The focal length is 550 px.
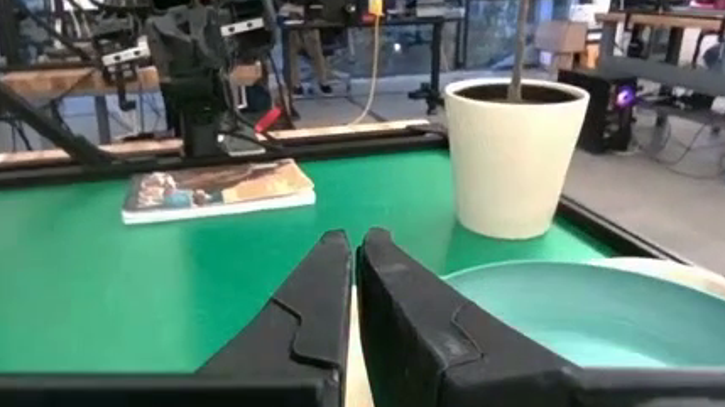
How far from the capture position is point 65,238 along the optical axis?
581 millimetres

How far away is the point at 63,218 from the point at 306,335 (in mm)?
666

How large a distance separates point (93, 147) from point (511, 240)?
590mm

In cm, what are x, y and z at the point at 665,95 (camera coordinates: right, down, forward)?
(196.1, -71.1, 370.1)

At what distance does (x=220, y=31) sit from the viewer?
22.57 inches

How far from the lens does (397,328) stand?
73 millimetres

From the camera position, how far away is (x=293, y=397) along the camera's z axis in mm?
34

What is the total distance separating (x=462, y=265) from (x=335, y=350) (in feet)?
1.628

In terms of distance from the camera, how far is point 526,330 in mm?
436

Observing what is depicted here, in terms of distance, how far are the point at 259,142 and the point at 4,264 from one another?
0.416 meters

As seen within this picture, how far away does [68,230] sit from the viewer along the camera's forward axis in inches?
23.61

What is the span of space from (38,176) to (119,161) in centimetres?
11.1

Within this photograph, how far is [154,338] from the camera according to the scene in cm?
41.9

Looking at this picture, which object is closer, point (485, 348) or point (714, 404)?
point (714, 404)

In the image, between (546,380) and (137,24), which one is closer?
(546,380)

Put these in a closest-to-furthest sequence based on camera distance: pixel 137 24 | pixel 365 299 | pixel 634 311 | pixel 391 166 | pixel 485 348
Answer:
1. pixel 485 348
2. pixel 365 299
3. pixel 634 311
4. pixel 137 24
5. pixel 391 166

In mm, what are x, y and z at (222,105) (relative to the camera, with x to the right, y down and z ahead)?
(-197, -137, 744)

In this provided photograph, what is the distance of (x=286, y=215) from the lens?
0.650 meters

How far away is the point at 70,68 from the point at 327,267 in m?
2.102

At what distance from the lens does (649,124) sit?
12.815ft

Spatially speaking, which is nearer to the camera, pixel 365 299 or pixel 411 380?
pixel 411 380

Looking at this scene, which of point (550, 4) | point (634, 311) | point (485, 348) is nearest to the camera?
point (485, 348)

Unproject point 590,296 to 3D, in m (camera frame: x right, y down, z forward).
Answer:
(0.176, 0.072, 0.448)
